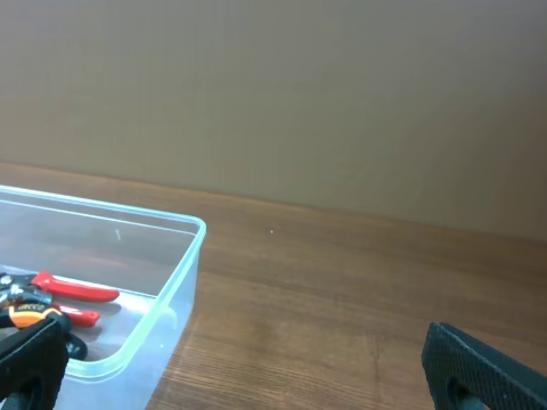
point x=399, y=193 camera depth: 604mm
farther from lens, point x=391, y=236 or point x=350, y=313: point x=391, y=236
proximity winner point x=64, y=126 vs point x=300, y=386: point x=300, y=386
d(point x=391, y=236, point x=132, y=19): 513mm
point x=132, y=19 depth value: 548mm
